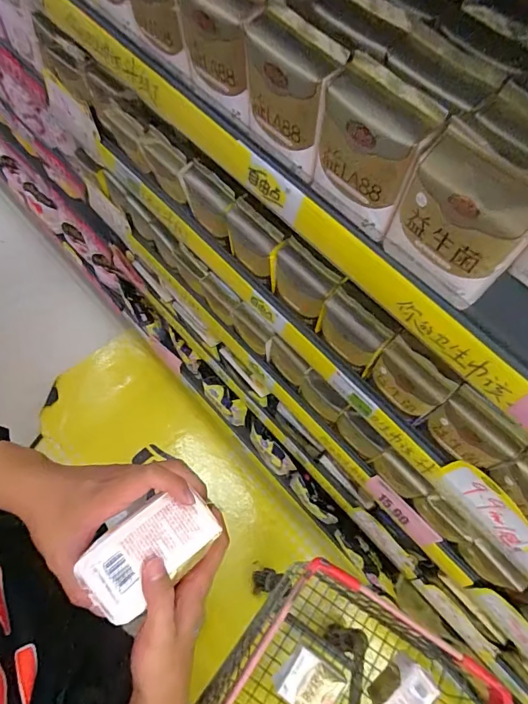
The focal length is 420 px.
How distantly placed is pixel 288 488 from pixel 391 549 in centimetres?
32.1

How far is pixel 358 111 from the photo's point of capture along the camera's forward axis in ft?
1.023

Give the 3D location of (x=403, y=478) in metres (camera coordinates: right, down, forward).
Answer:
(0.229, 0.208, 0.692)

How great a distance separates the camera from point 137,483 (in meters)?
0.346

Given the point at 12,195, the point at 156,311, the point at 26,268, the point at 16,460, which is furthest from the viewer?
the point at 26,268

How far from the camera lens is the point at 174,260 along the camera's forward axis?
0.871 metres

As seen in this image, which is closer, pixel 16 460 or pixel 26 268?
pixel 16 460

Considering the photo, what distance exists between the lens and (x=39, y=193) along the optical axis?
1365 millimetres

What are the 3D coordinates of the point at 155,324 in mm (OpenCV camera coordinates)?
(-333, -84, 1291)

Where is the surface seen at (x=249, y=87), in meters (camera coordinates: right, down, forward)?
(-0.013, -0.239, 0.380)

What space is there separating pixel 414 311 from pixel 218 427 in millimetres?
1122

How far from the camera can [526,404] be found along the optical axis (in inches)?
13.86

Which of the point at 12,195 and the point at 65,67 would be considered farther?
the point at 12,195

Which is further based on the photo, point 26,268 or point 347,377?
point 26,268

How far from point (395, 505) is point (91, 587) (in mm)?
588

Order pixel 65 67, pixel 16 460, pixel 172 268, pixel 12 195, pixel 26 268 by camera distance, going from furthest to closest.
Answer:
pixel 26 268, pixel 12 195, pixel 172 268, pixel 65 67, pixel 16 460

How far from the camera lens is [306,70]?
0.325 metres

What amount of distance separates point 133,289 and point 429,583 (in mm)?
1090

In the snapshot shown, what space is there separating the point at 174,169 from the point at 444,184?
1.374 ft

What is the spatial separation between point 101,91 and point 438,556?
3.207 ft

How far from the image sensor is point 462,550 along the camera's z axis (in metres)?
0.680

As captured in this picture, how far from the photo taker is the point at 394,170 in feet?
1.055

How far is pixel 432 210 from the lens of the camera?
30.8 centimetres
